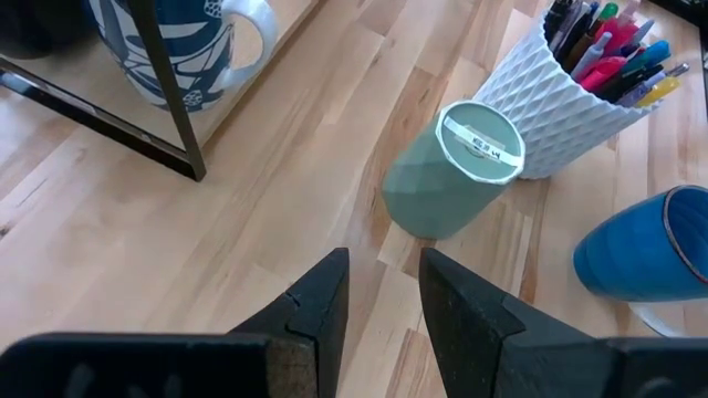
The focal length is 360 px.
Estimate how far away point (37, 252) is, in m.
0.246
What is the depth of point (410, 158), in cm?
27.6
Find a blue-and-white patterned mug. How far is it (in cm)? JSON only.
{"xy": [195, 21], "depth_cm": 18.9}
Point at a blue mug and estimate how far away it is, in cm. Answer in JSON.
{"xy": [639, 258], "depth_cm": 27.7}
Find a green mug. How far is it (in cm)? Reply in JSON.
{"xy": [458, 166], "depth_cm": 23.8}
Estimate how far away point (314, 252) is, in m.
0.294
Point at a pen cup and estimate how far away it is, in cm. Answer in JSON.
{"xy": [564, 121], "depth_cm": 28.9}
